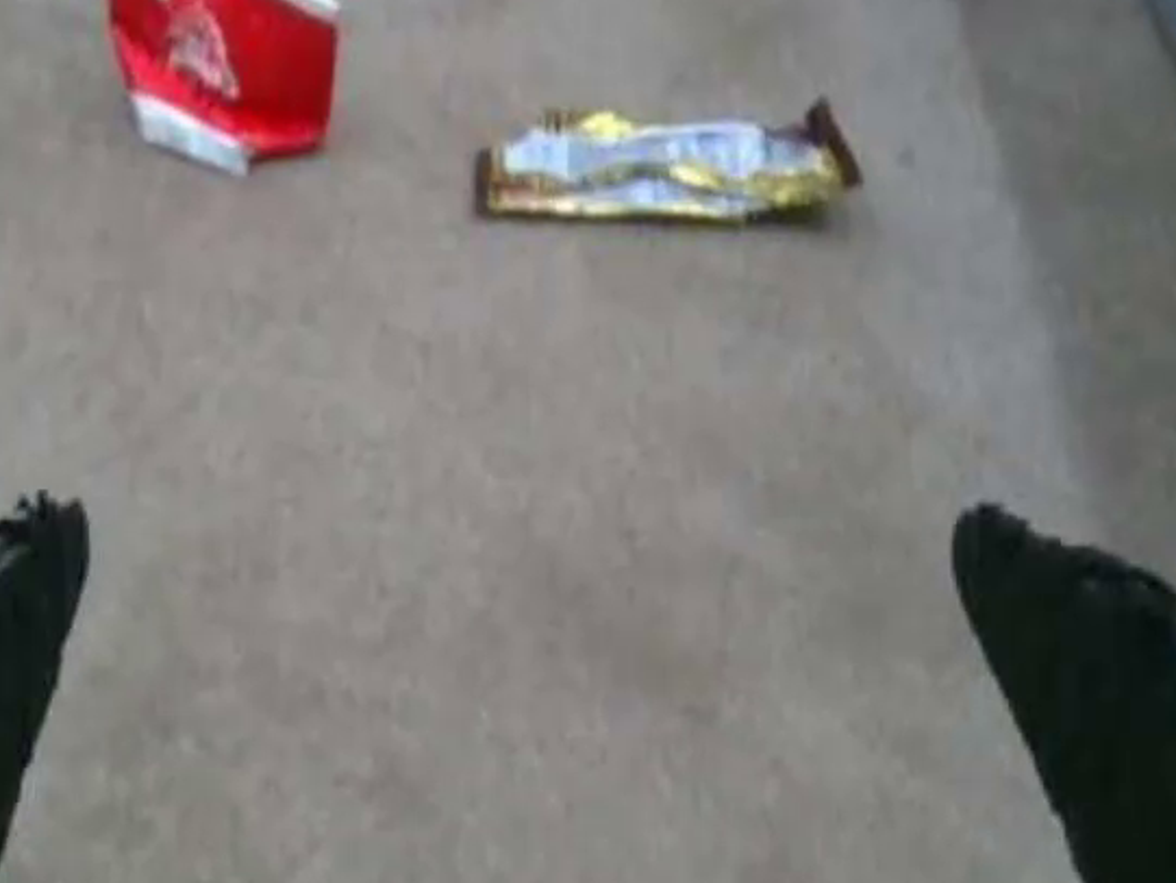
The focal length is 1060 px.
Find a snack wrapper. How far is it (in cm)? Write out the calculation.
Location: (661, 166)
Edge pixels: (475, 176), (855, 157)
Span in the image = sqrt((855 - 475)^2 + (176 - 157)^2) = 380 px
Physical span ≈ 20.4 cm
Depth = focal length * physical span / span in the image = 1060 * 20.4 / 380 = 56.9 cm
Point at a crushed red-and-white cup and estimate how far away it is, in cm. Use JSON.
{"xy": [214, 33], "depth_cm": 56.5}
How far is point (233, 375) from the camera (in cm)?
48.6
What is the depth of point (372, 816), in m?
0.356
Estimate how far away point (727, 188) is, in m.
0.563
